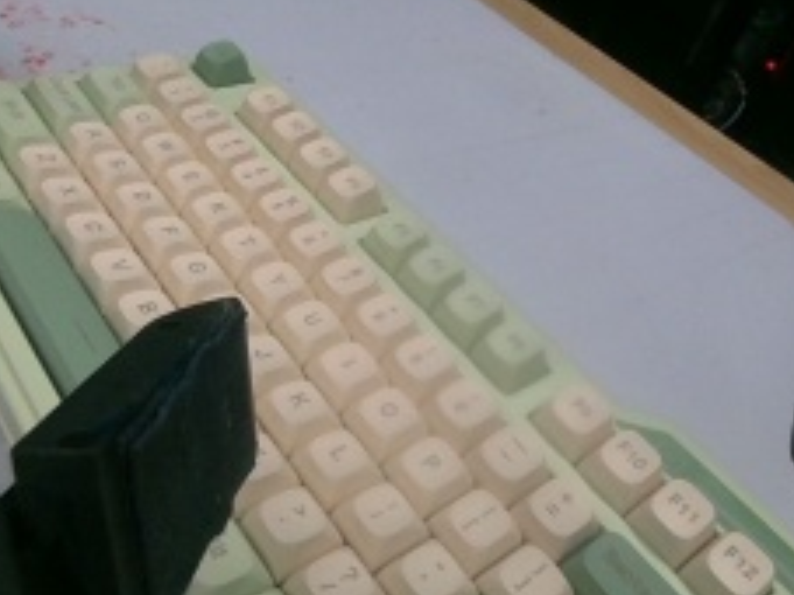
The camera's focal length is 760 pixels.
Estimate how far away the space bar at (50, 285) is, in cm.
19.3
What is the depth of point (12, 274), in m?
0.206
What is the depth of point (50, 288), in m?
0.205
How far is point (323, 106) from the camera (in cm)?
37.5
